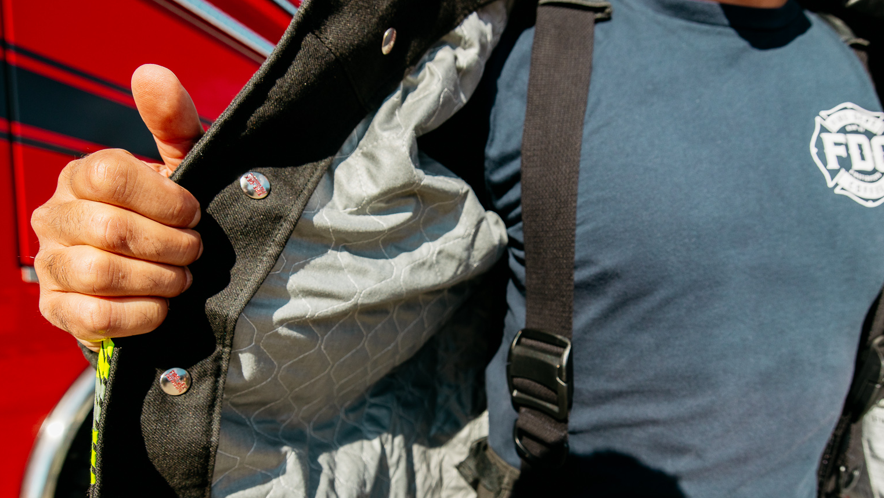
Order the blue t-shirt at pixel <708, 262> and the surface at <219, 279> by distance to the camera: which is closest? The surface at <219, 279>
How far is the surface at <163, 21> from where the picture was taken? 29.1 inches
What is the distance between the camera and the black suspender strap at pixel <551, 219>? 17.2 inches
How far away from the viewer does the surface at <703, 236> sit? 17.2 inches
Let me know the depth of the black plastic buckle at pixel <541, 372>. 17.8 inches
